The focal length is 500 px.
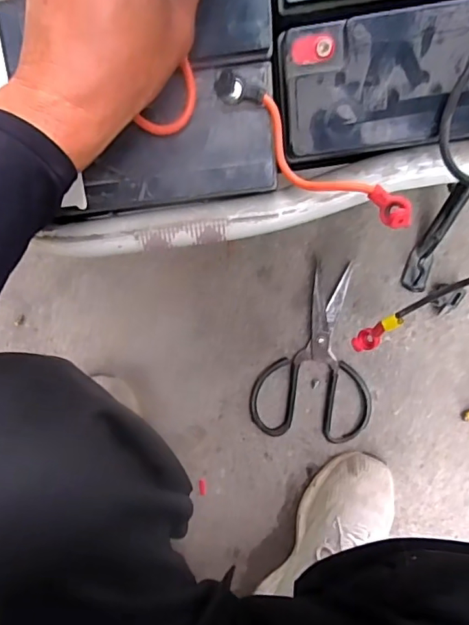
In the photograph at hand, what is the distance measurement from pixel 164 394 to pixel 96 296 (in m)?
0.146

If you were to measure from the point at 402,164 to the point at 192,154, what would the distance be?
14.4 centimetres

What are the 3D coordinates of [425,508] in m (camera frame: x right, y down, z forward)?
(0.238, 0.246, 0.622)

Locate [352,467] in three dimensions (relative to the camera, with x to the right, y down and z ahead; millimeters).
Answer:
(138, 184, 584)

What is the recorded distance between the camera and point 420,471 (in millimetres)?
622

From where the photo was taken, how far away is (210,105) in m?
0.326

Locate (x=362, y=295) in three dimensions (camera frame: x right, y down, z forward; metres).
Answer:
(0.150, -0.017, 0.614)

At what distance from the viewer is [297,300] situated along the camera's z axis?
2.018ft

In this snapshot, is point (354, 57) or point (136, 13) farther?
point (354, 57)

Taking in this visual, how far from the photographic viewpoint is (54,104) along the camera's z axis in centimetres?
24.2

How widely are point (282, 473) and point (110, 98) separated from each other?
0.490 meters

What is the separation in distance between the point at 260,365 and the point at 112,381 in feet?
0.595

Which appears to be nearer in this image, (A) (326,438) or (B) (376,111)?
(B) (376,111)

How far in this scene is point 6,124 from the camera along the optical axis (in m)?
0.233

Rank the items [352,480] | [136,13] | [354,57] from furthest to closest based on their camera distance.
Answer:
[352,480], [354,57], [136,13]

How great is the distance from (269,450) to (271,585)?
169mm

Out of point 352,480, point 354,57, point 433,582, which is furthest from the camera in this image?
point 352,480

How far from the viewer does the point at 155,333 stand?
0.603 m

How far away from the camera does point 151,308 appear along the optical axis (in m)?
0.601

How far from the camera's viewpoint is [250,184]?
343mm

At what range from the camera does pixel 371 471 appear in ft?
1.913

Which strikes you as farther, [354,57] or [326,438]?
[326,438]

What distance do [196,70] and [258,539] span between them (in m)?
0.527
